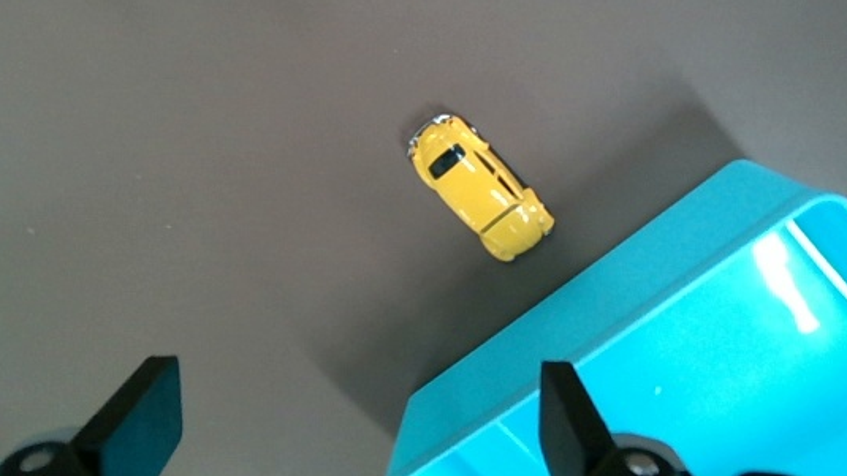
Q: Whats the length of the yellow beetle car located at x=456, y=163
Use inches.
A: 4.1 inches.
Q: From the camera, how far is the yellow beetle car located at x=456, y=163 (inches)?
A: Its depth is about 15.1 inches.
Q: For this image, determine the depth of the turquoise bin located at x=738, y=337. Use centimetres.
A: The turquoise bin located at x=738, y=337 sits about 42.7 centimetres away.
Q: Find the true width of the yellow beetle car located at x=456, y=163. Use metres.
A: Somewhere near 0.045 metres.
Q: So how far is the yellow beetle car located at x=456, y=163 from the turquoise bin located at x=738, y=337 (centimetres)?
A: Estimated: 24.0 centimetres.
